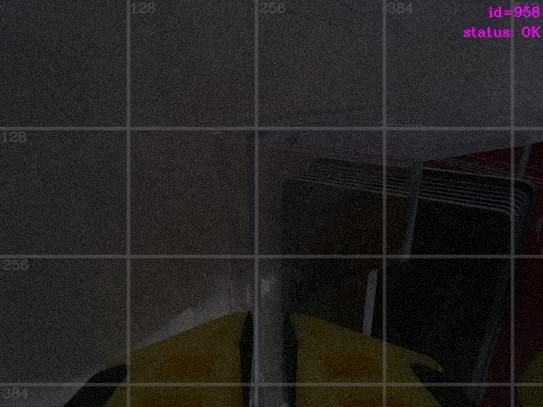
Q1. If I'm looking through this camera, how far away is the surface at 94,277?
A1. Around 3.1 inches.

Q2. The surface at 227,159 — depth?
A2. Around 3.6 inches.

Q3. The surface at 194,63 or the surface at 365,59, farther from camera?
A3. The surface at 365,59.

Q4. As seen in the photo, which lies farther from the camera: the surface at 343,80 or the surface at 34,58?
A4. The surface at 343,80.

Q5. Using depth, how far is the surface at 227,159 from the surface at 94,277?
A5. Around 1.7 inches.

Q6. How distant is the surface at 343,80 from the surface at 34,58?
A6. Around 3.2 inches.

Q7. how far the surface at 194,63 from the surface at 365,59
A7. Around 2.4 inches.

